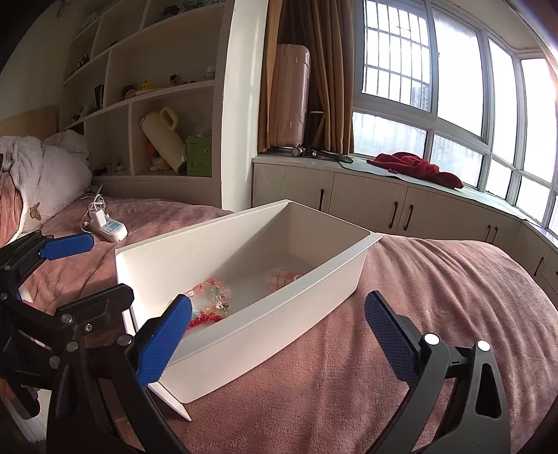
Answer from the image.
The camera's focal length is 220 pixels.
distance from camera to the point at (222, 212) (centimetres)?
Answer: 54.1 centimetres.
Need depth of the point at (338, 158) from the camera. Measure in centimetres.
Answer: 107.3 centimetres.
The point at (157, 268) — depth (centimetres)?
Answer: 24.4 centimetres.
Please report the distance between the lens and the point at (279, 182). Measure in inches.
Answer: 36.5 inches.
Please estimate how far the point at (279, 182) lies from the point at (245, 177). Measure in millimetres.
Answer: 159 millimetres.
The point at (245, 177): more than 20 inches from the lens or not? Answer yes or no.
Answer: Yes.
